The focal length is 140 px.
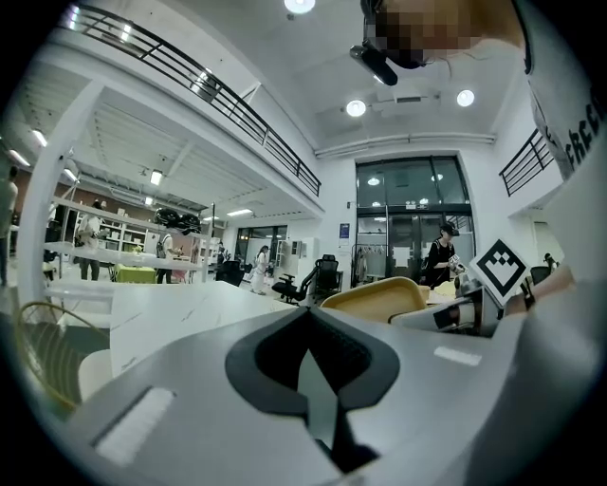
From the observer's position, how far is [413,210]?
3.413 meters

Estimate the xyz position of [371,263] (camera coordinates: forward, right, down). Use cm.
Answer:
(374.1, 180.9, 65.1)

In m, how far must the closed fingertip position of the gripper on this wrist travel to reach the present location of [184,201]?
2.192

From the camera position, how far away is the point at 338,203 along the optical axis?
4.286 m

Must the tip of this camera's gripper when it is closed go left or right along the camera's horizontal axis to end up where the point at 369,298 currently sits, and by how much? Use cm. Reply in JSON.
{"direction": "right", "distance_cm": 10.0}

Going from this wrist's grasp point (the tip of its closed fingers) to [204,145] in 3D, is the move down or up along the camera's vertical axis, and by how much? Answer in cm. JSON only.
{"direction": "up", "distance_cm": 129.0}

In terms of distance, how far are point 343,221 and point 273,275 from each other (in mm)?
2812

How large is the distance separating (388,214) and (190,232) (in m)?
4.441

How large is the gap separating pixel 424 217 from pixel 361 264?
220.7 cm

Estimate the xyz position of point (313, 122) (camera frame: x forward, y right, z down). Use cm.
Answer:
(381.2, 24.2, -371.1)

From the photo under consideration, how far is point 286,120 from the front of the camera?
10.310 ft

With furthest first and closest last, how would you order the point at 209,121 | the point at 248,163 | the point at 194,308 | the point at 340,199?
the point at 340,199 > the point at 248,163 > the point at 209,121 > the point at 194,308

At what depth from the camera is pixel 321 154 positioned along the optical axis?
14.528 feet

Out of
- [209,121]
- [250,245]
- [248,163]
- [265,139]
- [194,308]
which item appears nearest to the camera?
[194,308]

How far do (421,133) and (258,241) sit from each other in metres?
6.666

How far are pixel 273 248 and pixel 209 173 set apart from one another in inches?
127.81

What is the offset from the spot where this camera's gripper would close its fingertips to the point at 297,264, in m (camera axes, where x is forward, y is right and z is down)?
(3.932, -0.248, 0.644)

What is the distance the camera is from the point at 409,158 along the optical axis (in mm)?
3637

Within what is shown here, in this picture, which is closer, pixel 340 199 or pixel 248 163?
pixel 248 163

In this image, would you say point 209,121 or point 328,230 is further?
point 328,230

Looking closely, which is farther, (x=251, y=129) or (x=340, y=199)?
(x=340, y=199)

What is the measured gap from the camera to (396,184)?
12.347 ft

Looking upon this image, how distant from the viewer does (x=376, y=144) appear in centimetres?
369.9

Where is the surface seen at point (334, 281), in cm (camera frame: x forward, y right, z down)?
(332.8, 68.3, 99.7)

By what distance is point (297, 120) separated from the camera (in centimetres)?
329.1

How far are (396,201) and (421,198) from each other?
73.5 cm

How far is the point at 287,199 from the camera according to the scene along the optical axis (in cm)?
317.3
